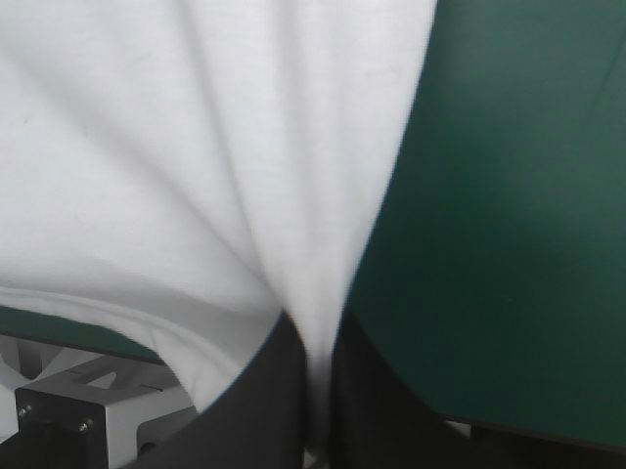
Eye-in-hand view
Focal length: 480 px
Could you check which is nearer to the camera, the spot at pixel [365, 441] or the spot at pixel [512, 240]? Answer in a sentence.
The spot at pixel [365, 441] sits closer.
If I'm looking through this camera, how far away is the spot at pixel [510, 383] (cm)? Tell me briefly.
16.8 cm, roughly.
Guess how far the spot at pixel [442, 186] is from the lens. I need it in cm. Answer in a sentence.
The spot at pixel [442, 186] sits about 16.0 cm away.
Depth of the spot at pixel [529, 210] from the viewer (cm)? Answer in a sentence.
The camera is 15.4 cm from the spot at pixel [529, 210].
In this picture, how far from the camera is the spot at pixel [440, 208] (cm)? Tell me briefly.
Roughly 16.1 cm.
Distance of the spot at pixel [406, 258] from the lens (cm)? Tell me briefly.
16.9 cm, roughly.
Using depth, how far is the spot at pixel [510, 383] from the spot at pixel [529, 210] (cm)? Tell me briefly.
Close to 6.2 cm.
